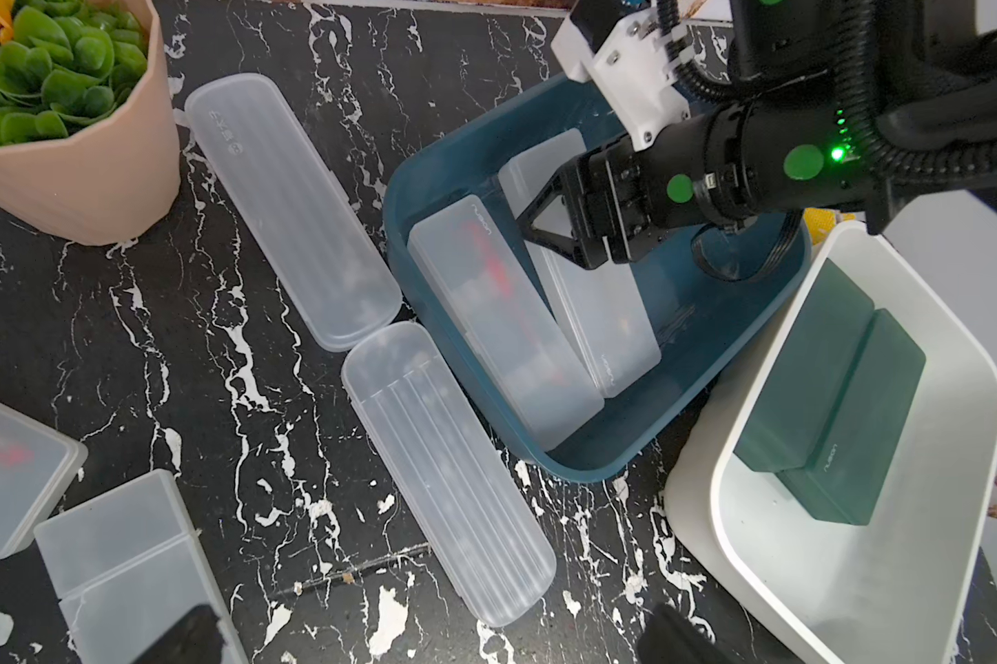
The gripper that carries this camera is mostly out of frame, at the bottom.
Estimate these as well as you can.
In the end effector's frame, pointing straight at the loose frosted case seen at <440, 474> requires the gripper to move down.
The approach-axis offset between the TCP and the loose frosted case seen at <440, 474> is 21.2 cm.
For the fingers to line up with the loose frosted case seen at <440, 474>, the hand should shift 0.4 cm to the right.
